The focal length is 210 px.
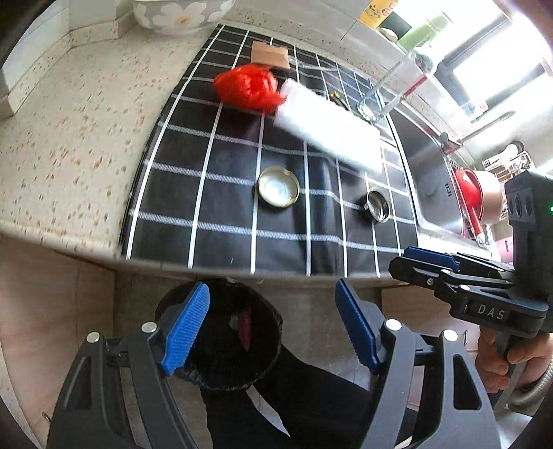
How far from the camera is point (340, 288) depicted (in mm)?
107

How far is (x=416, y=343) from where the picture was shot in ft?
0.206

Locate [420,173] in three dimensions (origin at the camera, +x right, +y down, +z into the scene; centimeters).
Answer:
(53.5, -21.1, 61.8)

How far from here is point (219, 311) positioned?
504 mm

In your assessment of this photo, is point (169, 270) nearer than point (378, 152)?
Yes

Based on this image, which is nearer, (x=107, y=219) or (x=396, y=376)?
(x=396, y=376)

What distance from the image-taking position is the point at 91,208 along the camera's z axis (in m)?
0.137

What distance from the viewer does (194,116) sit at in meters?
0.192

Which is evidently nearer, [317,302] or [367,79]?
[367,79]

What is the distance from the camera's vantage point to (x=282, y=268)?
0.185 meters

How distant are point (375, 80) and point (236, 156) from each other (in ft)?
1.741

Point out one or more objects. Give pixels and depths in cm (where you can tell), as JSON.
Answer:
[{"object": "clear bottle", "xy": [386, 93]}, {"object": "black checked mat", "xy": [221, 193], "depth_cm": 18.4}, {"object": "black liner", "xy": [225, 359], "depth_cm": 45.5}, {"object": "crumpled red plastic bag", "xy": [247, 88], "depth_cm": 17.7}, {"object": "flowered bowl", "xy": [180, 13]}, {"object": "steel sink", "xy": [431, 172], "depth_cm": 57.4}]

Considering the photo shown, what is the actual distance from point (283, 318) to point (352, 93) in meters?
0.922

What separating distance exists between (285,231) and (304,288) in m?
0.878

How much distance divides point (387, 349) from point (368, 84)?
54.7cm

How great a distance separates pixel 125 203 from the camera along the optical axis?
0.501ft

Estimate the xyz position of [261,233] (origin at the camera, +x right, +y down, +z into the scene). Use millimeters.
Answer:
(-11, 2, 187)

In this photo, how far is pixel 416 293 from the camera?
2.940 ft
